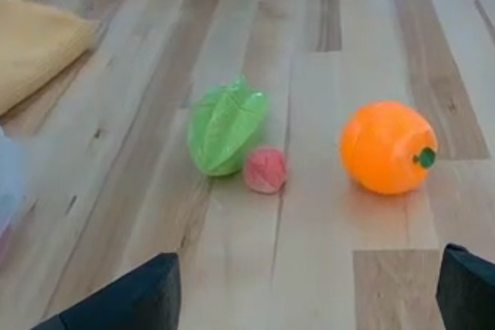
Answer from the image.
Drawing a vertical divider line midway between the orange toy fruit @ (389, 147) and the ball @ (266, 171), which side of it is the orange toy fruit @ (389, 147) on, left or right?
Right.
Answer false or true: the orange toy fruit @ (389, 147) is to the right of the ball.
True.
